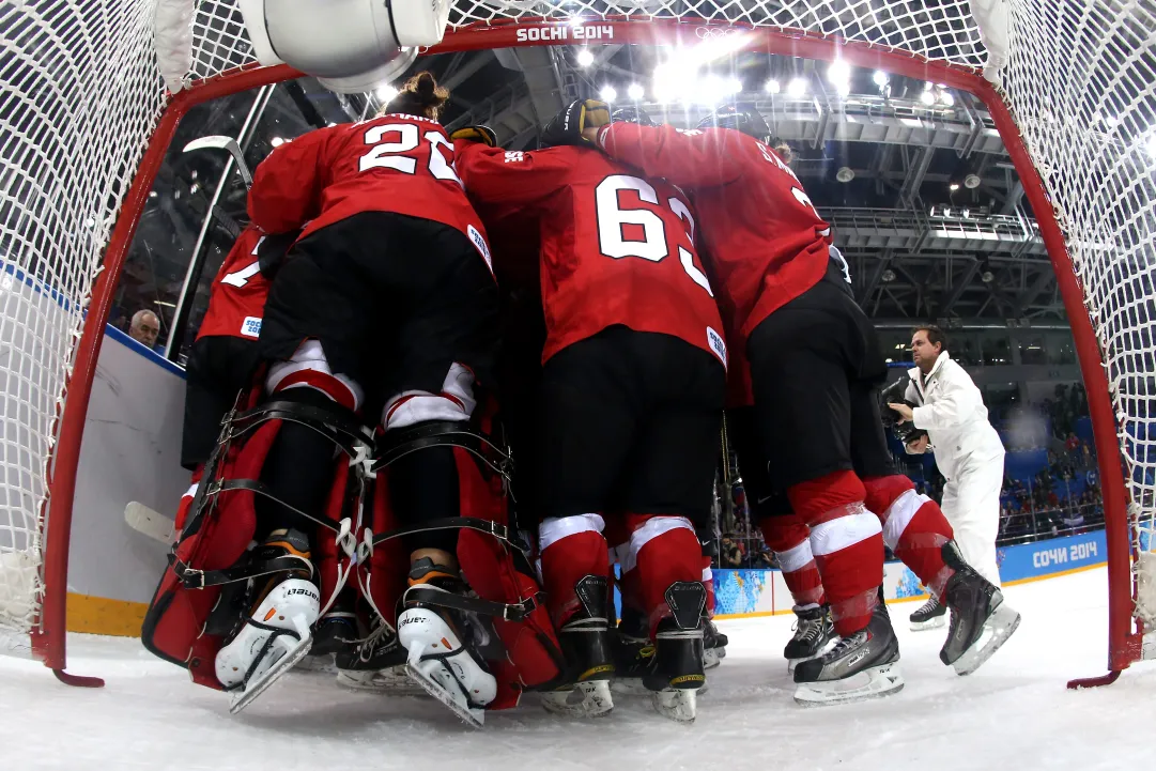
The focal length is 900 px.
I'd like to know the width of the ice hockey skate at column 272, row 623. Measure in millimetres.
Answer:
103 mm
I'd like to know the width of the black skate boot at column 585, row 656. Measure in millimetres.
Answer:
93 mm
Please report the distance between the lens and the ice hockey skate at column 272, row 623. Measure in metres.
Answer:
1.429 m
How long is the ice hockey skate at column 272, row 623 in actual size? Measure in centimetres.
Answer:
30.4 cm
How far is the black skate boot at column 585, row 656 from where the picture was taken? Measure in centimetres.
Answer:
165.3 cm
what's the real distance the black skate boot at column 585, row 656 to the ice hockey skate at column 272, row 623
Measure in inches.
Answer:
22.0 in
